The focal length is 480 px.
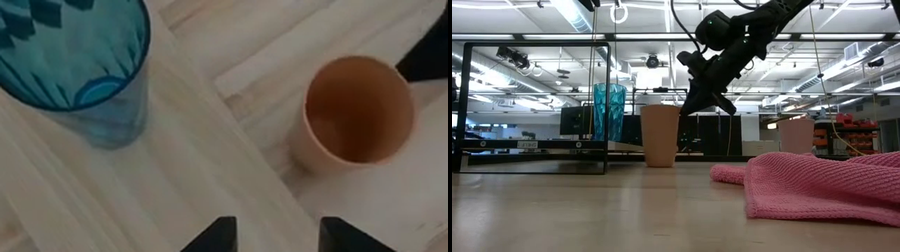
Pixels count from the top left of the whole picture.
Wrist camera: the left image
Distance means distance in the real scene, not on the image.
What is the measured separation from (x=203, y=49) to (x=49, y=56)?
184mm

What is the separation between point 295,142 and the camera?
43.2cm

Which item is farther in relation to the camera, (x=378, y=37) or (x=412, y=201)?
(x=378, y=37)

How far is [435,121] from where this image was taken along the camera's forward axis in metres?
0.486

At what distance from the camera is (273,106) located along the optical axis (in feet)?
1.558

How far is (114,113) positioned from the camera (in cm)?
28.2

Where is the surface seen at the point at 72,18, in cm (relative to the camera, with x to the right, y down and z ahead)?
(-9.8, -7.0, 31.9)

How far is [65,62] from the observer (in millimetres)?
358

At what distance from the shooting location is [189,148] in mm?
411

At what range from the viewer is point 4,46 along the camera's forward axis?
0.278 m

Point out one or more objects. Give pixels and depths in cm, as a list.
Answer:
- teal cup (68,46): 34.5 cm

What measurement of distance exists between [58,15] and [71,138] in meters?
0.130

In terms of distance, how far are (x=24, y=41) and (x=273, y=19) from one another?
0.274 m

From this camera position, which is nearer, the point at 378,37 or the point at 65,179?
the point at 65,179

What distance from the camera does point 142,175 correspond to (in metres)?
0.401

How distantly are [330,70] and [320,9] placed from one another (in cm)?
16.4

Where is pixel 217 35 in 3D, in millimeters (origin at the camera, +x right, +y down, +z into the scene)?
(-6, -90, 490)

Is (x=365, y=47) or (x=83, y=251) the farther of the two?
(x=365, y=47)
